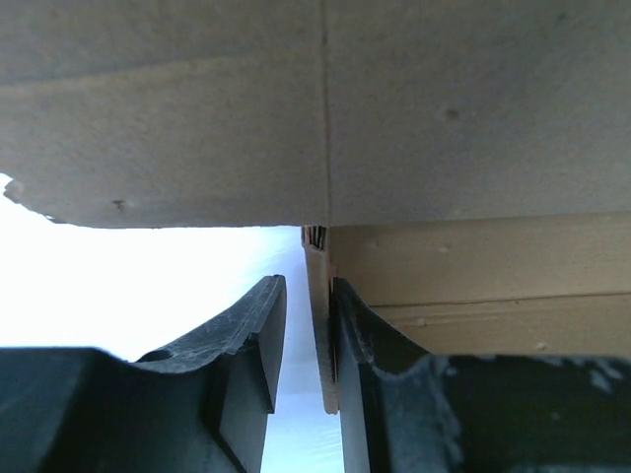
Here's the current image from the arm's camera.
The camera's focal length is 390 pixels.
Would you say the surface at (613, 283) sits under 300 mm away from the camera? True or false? true
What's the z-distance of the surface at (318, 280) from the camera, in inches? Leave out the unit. 4.3
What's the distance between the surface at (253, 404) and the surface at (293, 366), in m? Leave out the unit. 0.098
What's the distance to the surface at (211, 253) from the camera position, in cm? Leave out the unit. 18.2
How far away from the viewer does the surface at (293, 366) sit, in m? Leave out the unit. 0.188
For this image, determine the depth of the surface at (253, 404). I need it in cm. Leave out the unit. 9.3
